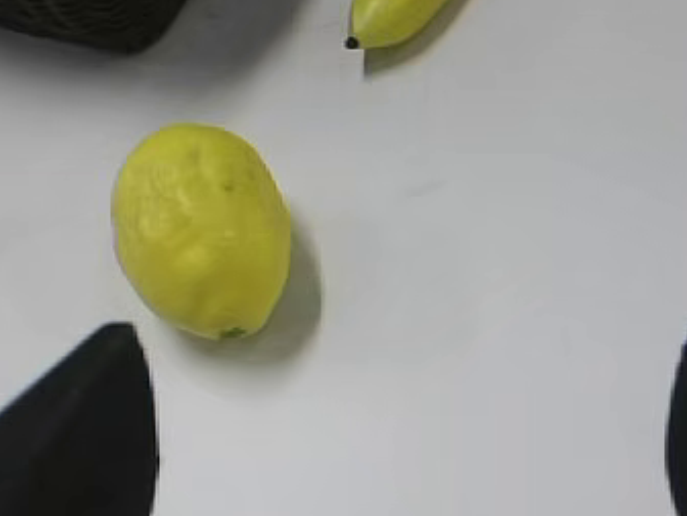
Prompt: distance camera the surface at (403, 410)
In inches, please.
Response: Approx. 14.8 inches.

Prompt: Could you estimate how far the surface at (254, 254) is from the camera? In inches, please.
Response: Approx. 14.3 inches.

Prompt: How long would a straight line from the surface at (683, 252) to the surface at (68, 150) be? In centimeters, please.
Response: Approx. 27.7 centimeters.

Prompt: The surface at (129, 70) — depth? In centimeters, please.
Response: Approx. 49.2 centimeters.

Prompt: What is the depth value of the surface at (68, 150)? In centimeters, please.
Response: Approx. 47.1 centimeters.

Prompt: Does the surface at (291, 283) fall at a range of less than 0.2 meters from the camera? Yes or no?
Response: No.

